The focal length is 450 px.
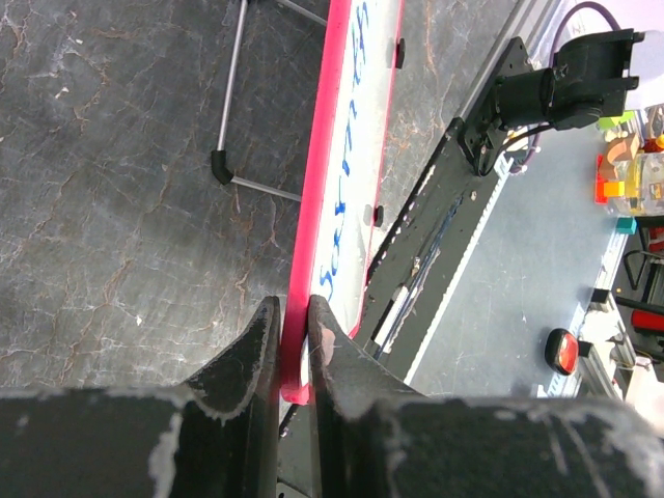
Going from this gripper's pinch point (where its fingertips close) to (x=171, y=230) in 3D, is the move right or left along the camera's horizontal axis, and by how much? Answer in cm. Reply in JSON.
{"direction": "left", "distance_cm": 10.0}

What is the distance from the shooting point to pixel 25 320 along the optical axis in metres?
0.249

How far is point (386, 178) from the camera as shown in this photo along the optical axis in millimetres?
456

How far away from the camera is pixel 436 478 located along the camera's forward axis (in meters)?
0.033

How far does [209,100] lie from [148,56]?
0.161 feet

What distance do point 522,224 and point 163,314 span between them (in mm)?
530

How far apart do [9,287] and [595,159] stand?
90.1cm

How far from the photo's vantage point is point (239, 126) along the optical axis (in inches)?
13.36

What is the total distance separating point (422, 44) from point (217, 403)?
19.44 inches

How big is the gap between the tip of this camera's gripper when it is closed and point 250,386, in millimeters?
69

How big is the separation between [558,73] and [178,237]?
1.425ft

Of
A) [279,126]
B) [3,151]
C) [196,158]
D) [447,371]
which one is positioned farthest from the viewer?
[447,371]

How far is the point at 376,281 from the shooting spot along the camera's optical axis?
455 mm

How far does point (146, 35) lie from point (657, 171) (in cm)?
89.7

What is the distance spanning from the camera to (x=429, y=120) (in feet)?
1.641

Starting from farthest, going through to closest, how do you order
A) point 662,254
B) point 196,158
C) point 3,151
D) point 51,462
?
point 662,254 → point 196,158 → point 3,151 → point 51,462

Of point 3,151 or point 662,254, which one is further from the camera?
point 662,254

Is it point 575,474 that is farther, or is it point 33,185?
point 33,185

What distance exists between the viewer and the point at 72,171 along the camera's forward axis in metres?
0.262

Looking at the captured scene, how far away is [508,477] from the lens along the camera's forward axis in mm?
33

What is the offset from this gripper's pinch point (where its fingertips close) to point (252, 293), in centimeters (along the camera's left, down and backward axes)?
(5.1, 1.6, -20.7)

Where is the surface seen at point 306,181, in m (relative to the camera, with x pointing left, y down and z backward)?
(0.008, -0.020, -0.132)

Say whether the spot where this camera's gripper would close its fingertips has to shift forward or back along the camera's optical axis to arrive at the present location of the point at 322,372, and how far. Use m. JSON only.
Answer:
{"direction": "back", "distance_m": 0.060}

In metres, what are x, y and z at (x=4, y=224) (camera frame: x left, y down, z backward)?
(0.186, -0.014, -0.240)

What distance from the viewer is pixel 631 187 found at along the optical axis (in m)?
0.855

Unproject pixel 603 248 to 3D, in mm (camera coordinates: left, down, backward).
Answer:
(-517, -1, -893)

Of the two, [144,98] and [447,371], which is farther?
[447,371]
